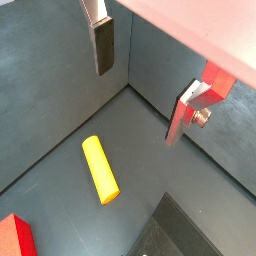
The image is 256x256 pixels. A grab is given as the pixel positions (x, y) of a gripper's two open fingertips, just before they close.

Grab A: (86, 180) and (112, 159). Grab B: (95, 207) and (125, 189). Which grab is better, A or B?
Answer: A

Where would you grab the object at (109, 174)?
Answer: [[86, 178], [113, 161]]

